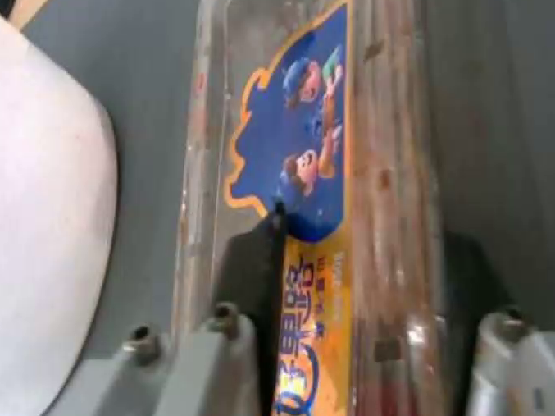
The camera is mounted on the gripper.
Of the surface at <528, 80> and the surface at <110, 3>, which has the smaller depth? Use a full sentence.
Out of the surface at <528, 80> and the surface at <110, 3>, closest to the camera is the surface at <528, 80>.

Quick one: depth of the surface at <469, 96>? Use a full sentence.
The distance from the camera to the surface at <469, 96> is 13.3cm.

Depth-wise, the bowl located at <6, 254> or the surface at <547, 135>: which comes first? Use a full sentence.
Between the bowl located at <6, 254> and the surface at <547, 135>, the one closer to the camera is the surface at <547, 135>.

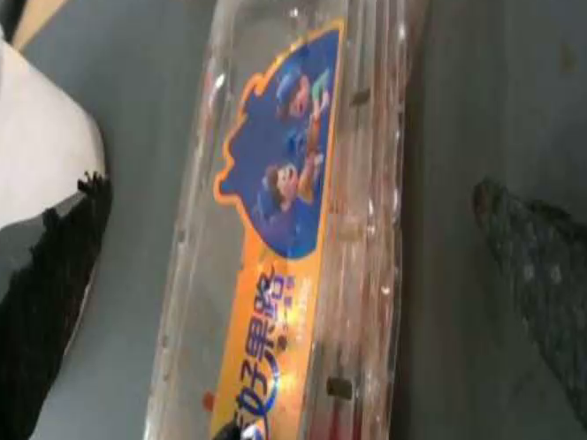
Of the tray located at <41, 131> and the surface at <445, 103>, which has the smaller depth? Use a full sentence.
Out of the tray located at <41, 131> and the surface at <445, 103>, closest to the camera is the surface at <445, 103>.

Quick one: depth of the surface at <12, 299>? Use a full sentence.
The distance from the camera to the surface at <12, 299> is 7.5cm.

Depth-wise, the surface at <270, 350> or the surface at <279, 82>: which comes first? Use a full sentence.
Between the surface at <270, 350> and the surface at <279, 82>, the one closer to the camera is the surface at <270, 350>.

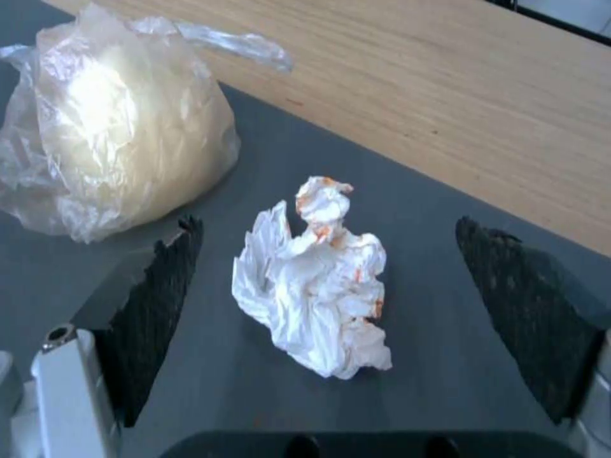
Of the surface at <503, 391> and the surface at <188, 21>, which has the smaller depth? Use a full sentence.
Out of the surface at <503, 391> and the surface at <188, 21>, closest to the camera is the surface at <503, 391>.

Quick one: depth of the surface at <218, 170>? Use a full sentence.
The distance from the camera to the surface at <218, 170> is 16.9cm.

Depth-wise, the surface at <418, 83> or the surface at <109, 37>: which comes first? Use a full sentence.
Between the surface at <418, 83> and the surface at <109, 37>, the one closer to the camera is the surface at <109, 37>.

